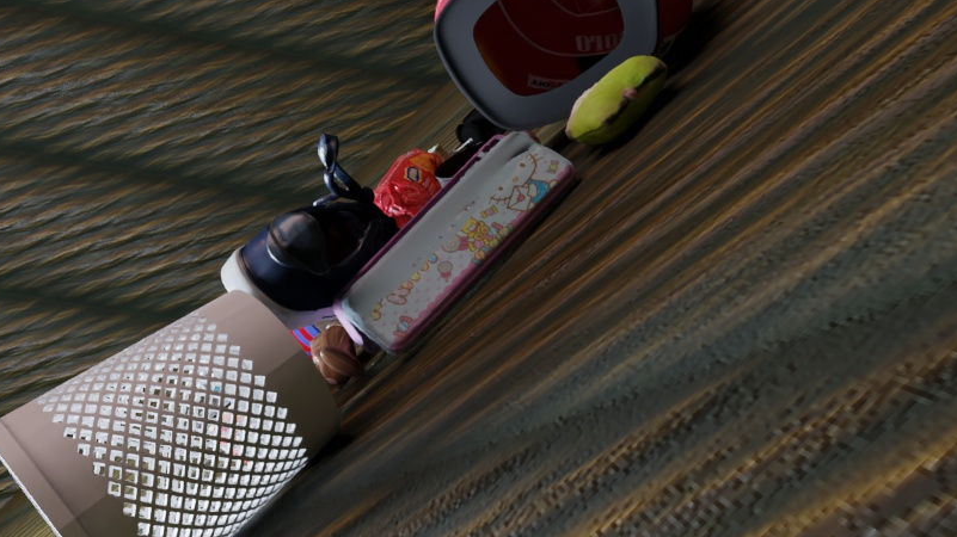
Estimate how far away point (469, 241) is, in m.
0.843
